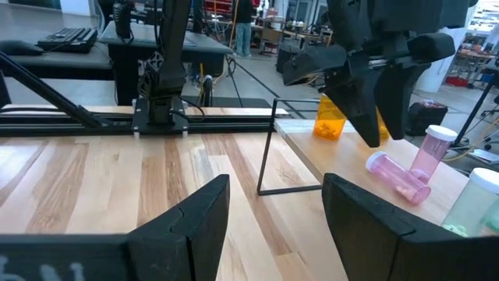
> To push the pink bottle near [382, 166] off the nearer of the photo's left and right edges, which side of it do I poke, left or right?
Left
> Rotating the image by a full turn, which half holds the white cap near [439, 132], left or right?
Right
